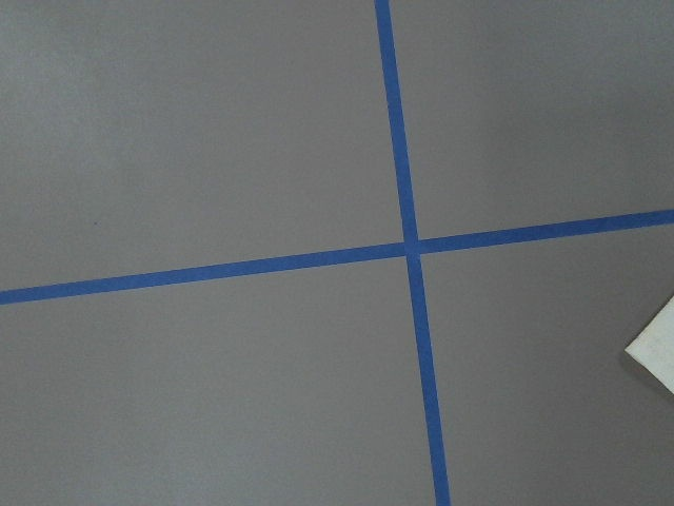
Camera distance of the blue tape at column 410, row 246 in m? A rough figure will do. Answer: 0.34 m.
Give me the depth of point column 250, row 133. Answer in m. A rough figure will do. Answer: 0.35 m.
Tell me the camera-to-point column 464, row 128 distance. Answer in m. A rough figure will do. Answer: 0.34 m.
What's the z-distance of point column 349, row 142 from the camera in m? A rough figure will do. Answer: 0.34 m.
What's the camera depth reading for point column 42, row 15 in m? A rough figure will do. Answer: 0.36 m.
